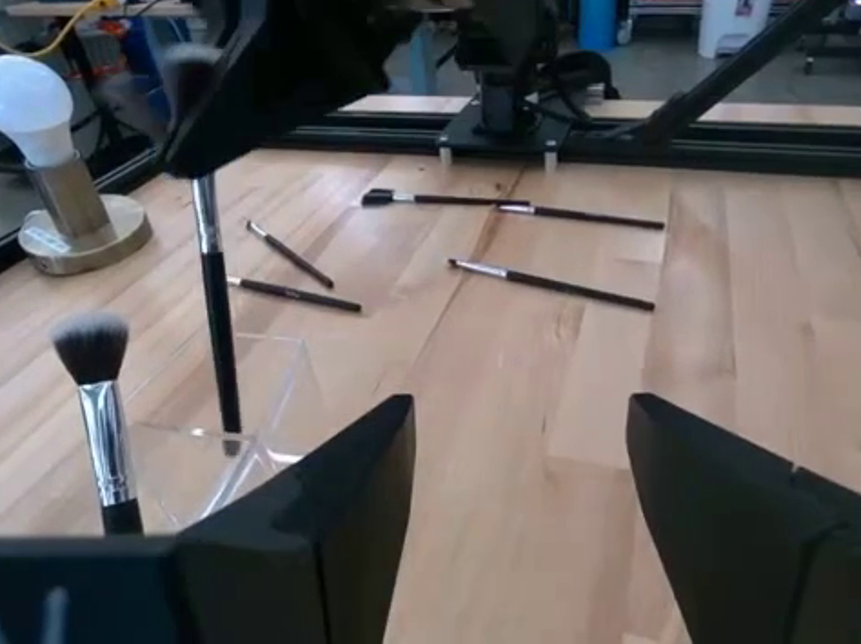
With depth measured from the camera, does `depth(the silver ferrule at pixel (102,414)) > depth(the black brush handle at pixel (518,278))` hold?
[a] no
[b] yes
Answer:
a
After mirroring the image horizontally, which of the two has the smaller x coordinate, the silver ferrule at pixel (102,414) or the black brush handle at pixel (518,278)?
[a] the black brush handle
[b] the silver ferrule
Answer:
a
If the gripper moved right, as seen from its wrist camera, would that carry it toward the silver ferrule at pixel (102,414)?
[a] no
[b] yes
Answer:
a
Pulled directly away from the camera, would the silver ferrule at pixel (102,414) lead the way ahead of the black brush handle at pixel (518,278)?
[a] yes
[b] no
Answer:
b
